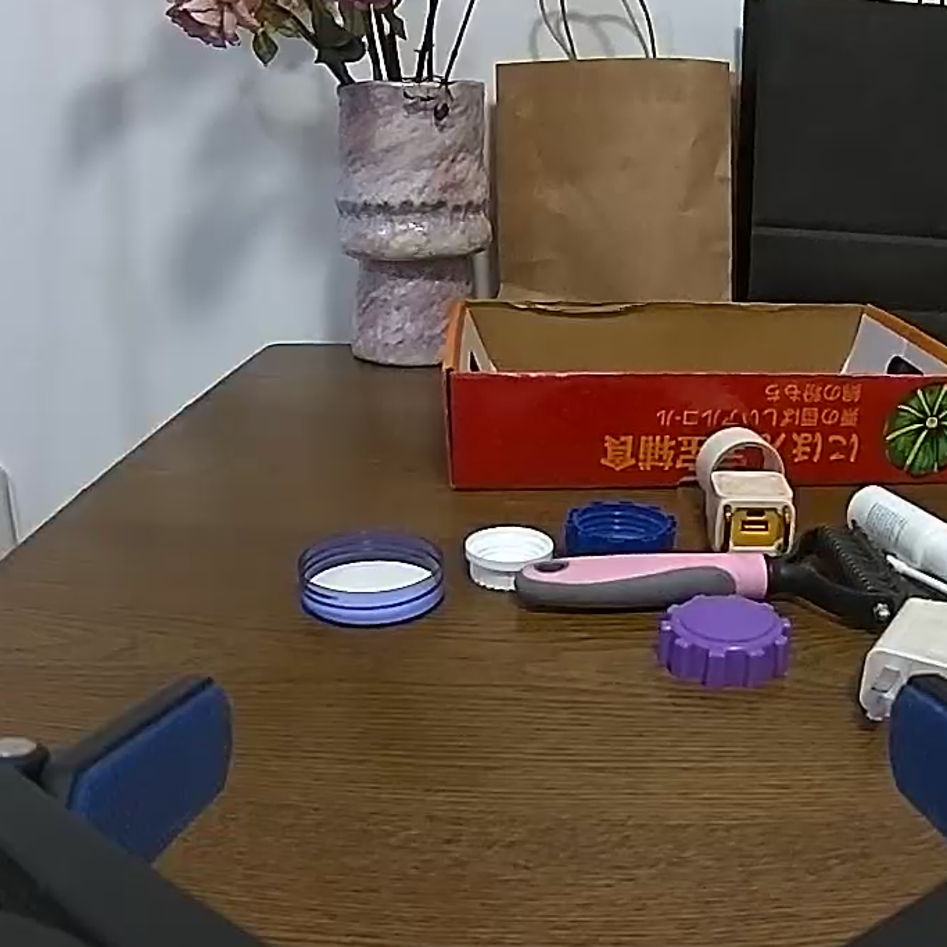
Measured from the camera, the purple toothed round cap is 40.1cm away.
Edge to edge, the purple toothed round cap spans 5.3cm.
